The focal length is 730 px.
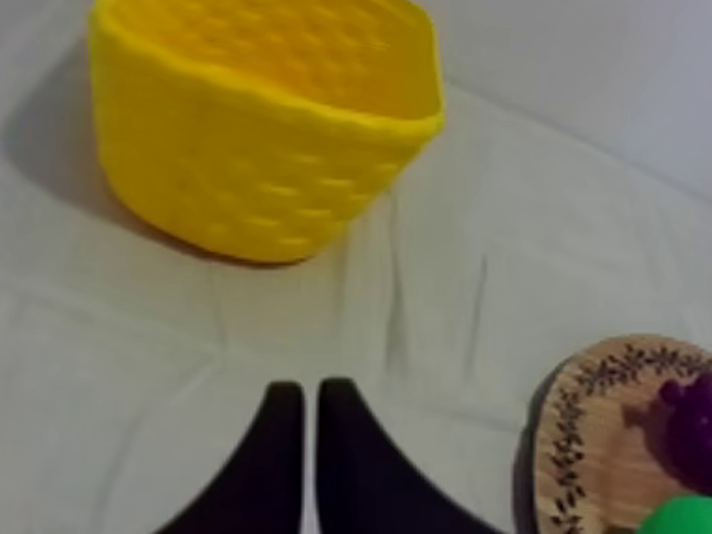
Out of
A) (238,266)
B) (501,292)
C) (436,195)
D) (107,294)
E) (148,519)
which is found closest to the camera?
(148,519)

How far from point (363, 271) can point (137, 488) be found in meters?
0.214

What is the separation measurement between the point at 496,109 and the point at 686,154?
22.4cm

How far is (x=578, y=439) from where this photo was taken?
40.2 centimetres

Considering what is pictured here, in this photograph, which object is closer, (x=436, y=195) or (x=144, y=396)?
(x=144, y=396)

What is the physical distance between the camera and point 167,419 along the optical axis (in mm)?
327

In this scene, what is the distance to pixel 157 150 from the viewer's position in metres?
0.361

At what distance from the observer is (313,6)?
512 millimetres

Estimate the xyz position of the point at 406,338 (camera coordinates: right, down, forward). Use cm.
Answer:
(3.0, 4.2, 42.7)

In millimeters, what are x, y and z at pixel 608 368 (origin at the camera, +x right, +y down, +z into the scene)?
(168, 66, 456)

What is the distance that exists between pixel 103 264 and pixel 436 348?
20.0 centimetres

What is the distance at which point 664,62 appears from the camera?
66.8 cm

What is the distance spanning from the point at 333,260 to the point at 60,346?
185mm

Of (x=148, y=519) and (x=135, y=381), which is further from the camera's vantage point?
(x=135, y=381)

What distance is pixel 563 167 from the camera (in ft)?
2.201

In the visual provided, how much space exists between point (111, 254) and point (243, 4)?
23.1 cm

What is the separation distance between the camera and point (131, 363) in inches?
13.53

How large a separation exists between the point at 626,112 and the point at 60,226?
22.24 inches

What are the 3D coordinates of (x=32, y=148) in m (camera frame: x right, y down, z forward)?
(-0.208, -0.078, 0.432)

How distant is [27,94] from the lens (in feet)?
1.531

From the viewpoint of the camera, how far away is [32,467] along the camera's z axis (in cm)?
28.1

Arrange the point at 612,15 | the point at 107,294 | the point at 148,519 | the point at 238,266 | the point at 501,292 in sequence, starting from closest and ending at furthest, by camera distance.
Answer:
the point at 148,519
the point at 107,294
the point at 238,266
the point at 501,292
the point at 612,15
